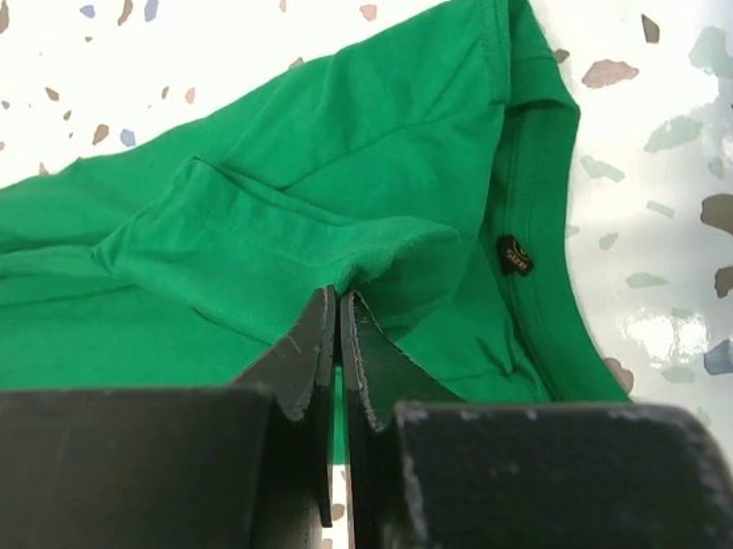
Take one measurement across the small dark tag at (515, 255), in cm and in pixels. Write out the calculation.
Physical size ≈ 1.8 cm
Opposite edges: (511, 235), (519, 274)
Size in pixels = √((519 - 511)² + (274 - 235)²) = 40 px
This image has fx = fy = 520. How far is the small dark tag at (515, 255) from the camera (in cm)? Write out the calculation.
Distance from the camera = focal length · physical size / size in pixels = 520 · 1.8 / 40 = 23.4 cm
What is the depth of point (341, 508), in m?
0.105
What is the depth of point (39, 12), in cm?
36.6
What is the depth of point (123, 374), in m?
0.346
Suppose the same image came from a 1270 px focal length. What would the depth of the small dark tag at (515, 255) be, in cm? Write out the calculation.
Distance from the camera = focal length · physical size / size in pixels = 1270 · 1.8 / 40 = 57.1 cm
